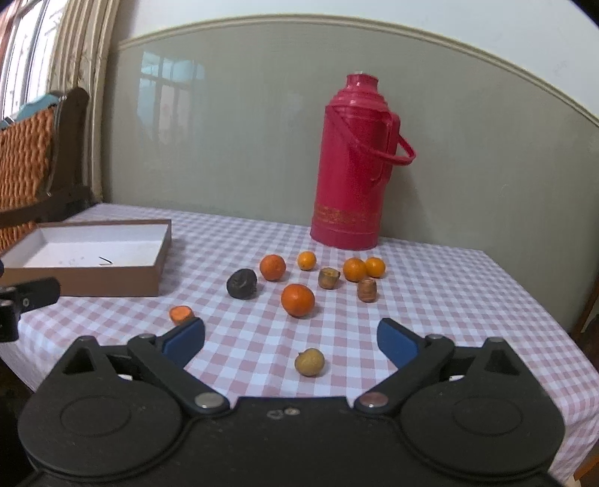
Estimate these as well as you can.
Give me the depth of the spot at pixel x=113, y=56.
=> Its depth is about 611 millimeters.
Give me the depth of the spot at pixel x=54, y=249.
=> Its depth is about 411 millimeters.
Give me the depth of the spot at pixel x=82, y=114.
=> Its depth is about 624 millimeters.
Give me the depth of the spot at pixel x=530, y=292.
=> Its depth is about 664 millimeters.
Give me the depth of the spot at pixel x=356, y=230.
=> Its depth is about 555 millimeters.
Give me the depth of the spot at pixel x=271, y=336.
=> Its depth is about 301 millimeters.
